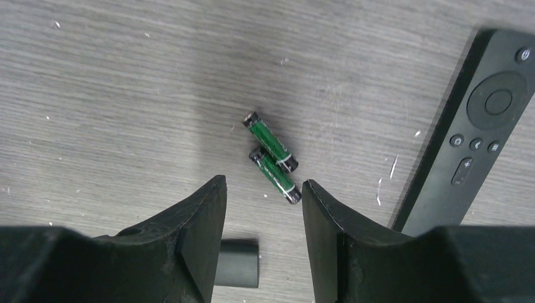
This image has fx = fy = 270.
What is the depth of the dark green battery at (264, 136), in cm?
16.1
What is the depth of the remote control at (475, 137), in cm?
15.7
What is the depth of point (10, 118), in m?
0.156
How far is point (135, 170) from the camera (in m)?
0.172
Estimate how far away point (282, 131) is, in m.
0.165
